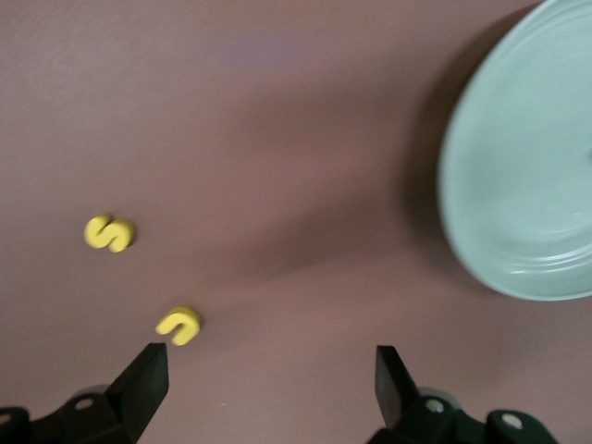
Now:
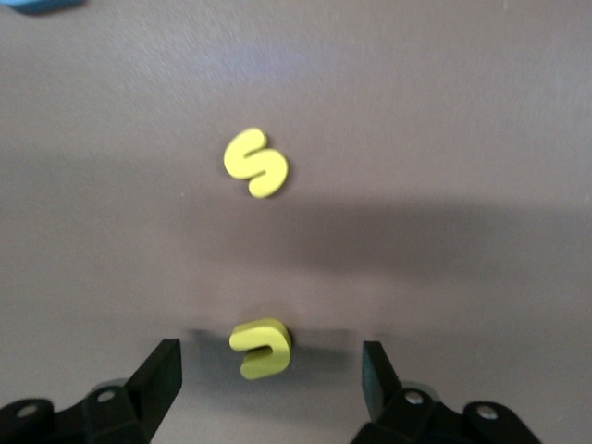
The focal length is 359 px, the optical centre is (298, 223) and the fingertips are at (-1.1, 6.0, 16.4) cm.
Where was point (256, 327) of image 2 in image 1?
[170, 316]
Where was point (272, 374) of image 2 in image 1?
[192, 338]
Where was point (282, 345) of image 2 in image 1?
[189, 320]
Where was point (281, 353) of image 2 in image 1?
[191, 325]
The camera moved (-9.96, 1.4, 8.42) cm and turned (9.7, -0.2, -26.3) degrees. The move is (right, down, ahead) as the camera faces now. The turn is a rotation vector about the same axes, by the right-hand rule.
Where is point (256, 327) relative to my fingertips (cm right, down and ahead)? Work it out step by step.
Same point in image 1: (170, 316)
Lens distortion: small
With the camera's turn undone = (170, 316) rotated by (-9.7, 0.2, 26.3) degrees = (122, 311)
Disparity in x = 122 - 256 = -134 px
Pixels from centre = 122 - 298 = -176 px
Depth = (focal length * move right - pixels from centre * move ahead) / disparity = (359 * (-9.96) - (-176) * 8.42) / (-134) = (-3575.64 - (-1481.92)) / (-134) = -2093.72 / (-134) = 15.6 cm
Right of the camera = (x - centre x) * depth / focal length = (256 - 298) * 15.6 / 359 = -1.8 cm
Down from the camera = (y - centre y) * depth / focal length = (327 - 223) * 15.6 / 359 = 4.5 cm
Offset = (right, down, depth) - fingertips = (-1.8, 4.5, 15.6) - (-1.1, 6.0, 16.4) = (-0.7, -1.5, -0.8) cm
Would the fingertips close on that exact spot? maybe
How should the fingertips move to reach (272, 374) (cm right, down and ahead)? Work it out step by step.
Same point in image 1: (192, 338)
Lens distortion: small
With the camera's turn undone = (192, 338) rotated by (-9.7, 0.2, 26.3) degrees = (131, 343)
Disparity in x = 131 - 272 = -141 px
Pixels from centre = 131 - 298 = -167 px
Depth = (focal length * move right - pixels from centre * move ahead) / disparity = (359 * (-9.96) - (-167) * 8.42) / (-141) = (-3575.64 - (-1406.14)) / (-141) = -2169.5 / (-141) = 15.4 cm
Right of the camera = (x - centre x) * depth / focal length = (272 - 298) * 15.4 / 359 = -1.1 cm
Down from the camera = (y - centre y) * depth / focal length = (374 - 223) * 15.4 / 359 = 6.5 cm
Offset = (right, down, depth) - fingertips = (-1.1, 6.5, 15.4) - (-1.1, 6.0, 16.4) = (0.0, 0.5, -1.0) cm
Would the fingertips close on that exact spot? yes
